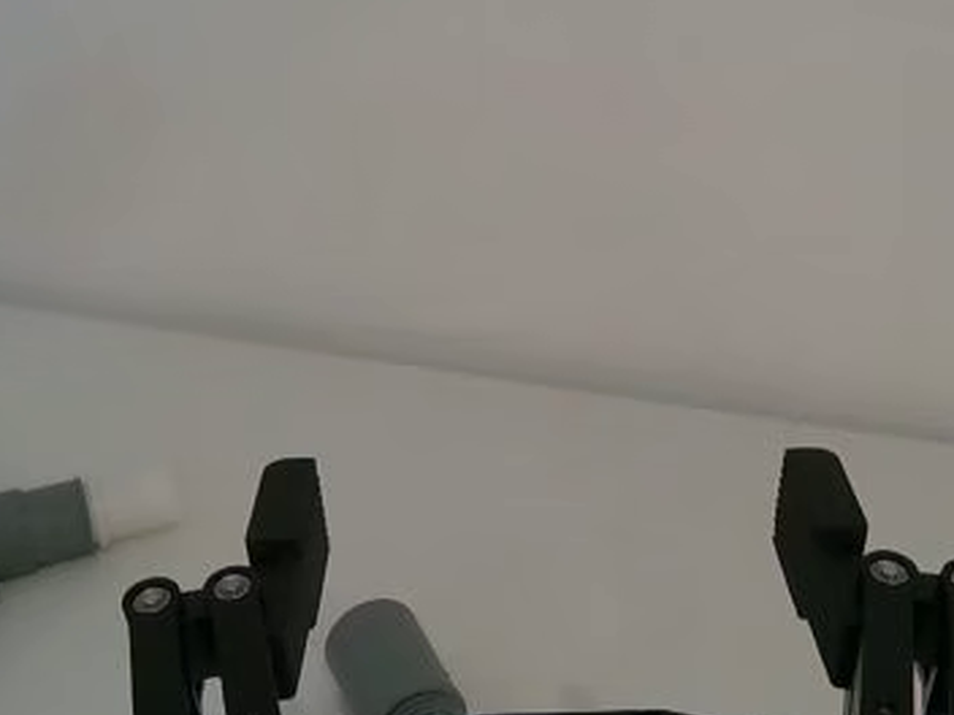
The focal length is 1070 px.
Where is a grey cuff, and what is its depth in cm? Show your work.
Location: (388, 664)
Edge pixels: (340, 696), (434, 649)
Size in pixels = √((434 − 340)² + (696 − 649)²) = 105 px
True size ≈ 2.7 cm
Depth = focal length × true size ÷ size in pixels = 1070 × 2.7 ÷ 105 = 27.5 cm
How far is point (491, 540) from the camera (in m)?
0.38
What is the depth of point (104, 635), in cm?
33.5
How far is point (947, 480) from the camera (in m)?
0.41
